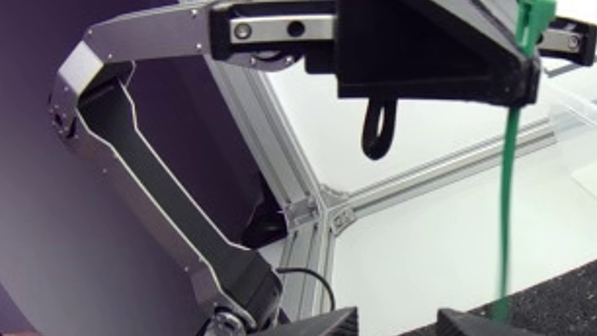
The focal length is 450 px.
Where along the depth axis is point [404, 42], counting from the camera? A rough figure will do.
Depth: 14 cm.
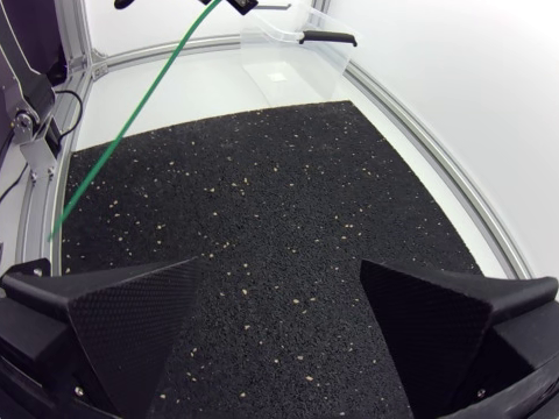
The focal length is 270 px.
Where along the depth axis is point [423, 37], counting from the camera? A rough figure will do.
Depth: 42 cm.
